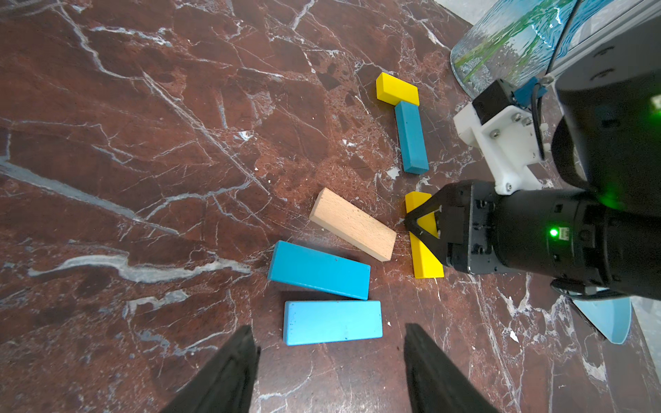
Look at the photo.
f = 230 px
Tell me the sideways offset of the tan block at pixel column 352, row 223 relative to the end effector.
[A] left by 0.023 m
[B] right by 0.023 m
[B]
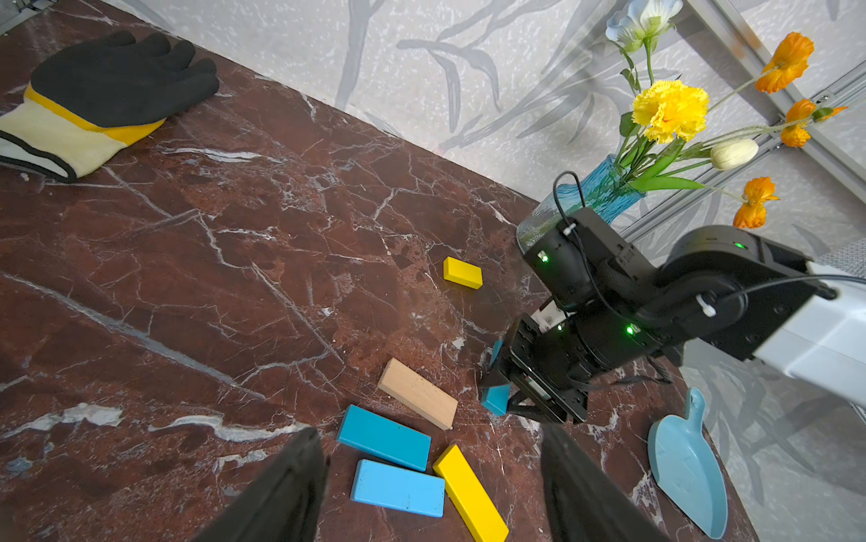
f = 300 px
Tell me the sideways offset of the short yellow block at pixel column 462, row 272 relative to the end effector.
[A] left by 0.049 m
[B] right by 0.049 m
[B]
